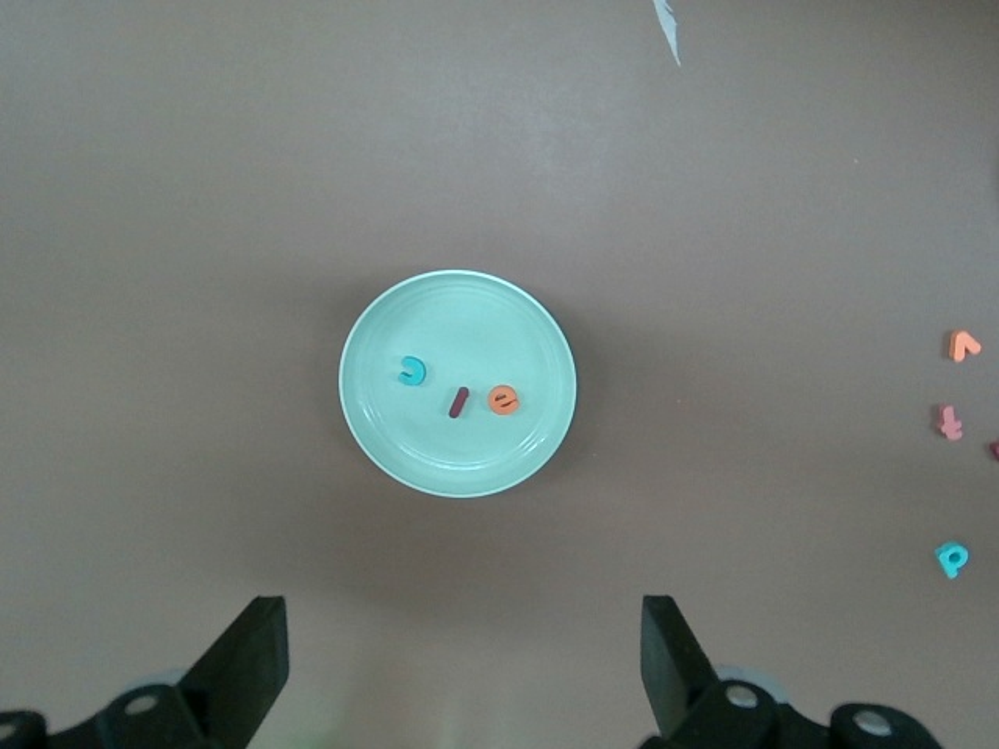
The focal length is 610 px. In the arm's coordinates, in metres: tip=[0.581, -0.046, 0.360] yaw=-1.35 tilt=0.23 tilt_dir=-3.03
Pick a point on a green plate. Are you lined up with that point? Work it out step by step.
Green plate: at (458, 468)
Going straight down, the gripper lands at: (502, 324)
Error right in the picture: about -0.041 m
Error up in the picture: about -0.128 m
Picture right, in the arm's axes = (cos(yaw), sin(yaw)) = (cos(-1.35), sin(-1.35)) = (0.219, -0.976)
Picture up, in the arm's axes = (-sin(yaw), cos(yaw)) = (0.976, 0.219)
Move = error right * picture right + error up * picture up = -0.041 * (0.219, -0.976) + (-0.128) * (0.976, 0.219) = (-0.134, 0.012) m
New position = tip + move = (0.581, -0.046) + (-0.134, 0.012) = (0.447, -0.034) m
Length of the move = sqrt((-0.134)^2 + 0.012^2) = 0.135 m
Lined up (within 0.02 m)? 0.135 >= 0.02, so no
